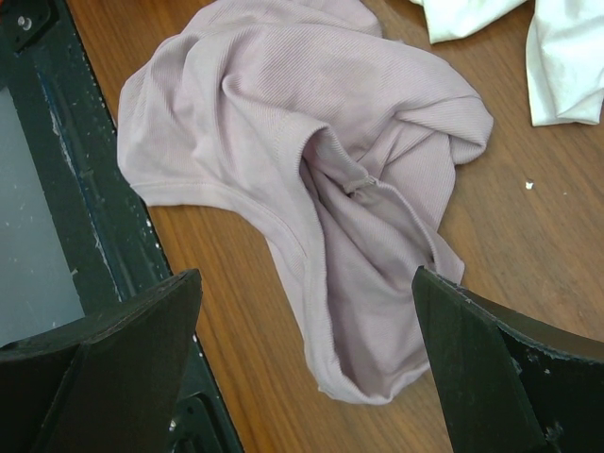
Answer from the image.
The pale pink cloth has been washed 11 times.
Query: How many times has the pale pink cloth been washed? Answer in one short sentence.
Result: The pale pink cloth has been washed 11 times.
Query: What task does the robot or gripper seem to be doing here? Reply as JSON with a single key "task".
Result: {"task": "handling crumpled cloth, possibly to fold or sort it"}
Query: What's the z-distance of the white garment at (x=566, y=57) from the camera?
Result: About 8.1in
Query: What distance separates the table at (x=528, y=255) from the camera?
Result: About 9.4in
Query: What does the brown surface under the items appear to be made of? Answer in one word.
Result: Wood
Query: How far is the surface at (x=315, y=61) from me, looking through this camera?
Result: About 9.6in
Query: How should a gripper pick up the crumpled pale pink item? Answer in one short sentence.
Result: Pinch a raised fold or an edge gently and lift slowly so the cloth doesn't snag.
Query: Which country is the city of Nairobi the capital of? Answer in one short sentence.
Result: Nairobi is the capital of Kenya.
